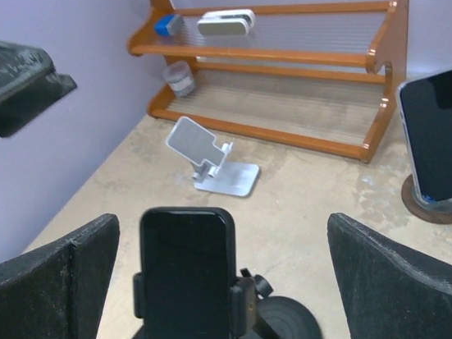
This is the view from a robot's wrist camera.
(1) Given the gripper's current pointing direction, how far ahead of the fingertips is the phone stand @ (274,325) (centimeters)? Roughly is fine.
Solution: About 5 cm.
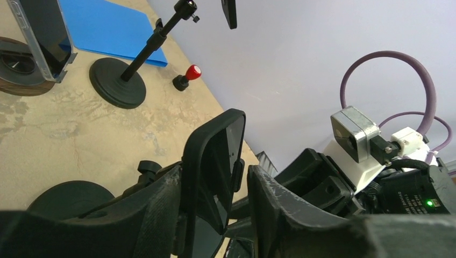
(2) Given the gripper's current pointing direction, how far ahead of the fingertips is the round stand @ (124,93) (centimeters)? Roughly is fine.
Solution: About 27 cm.
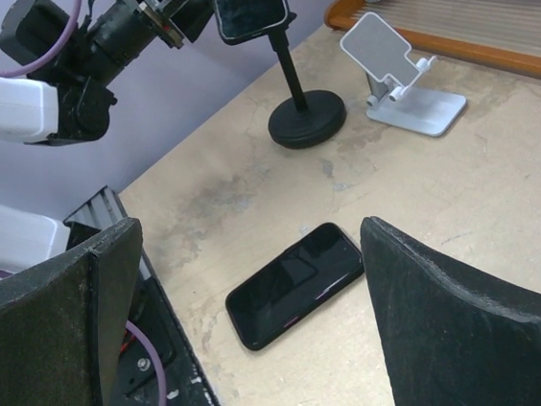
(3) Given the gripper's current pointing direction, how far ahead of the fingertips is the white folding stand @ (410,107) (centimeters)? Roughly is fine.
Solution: About 32 cm.
